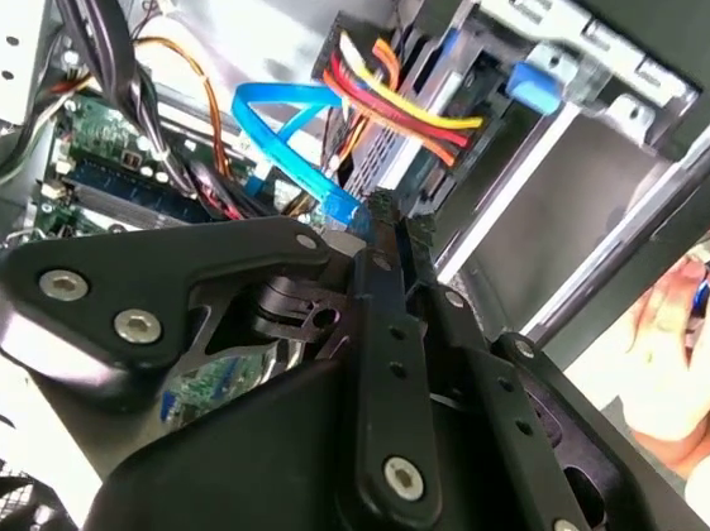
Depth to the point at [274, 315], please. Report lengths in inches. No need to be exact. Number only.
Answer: 4
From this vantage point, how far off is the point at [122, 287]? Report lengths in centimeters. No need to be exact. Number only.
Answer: 8
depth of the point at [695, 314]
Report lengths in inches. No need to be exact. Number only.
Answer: 16
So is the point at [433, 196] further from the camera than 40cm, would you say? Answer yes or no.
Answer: No
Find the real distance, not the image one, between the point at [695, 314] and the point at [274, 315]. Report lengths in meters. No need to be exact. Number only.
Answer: 0.41
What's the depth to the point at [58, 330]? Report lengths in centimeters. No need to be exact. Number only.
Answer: 6
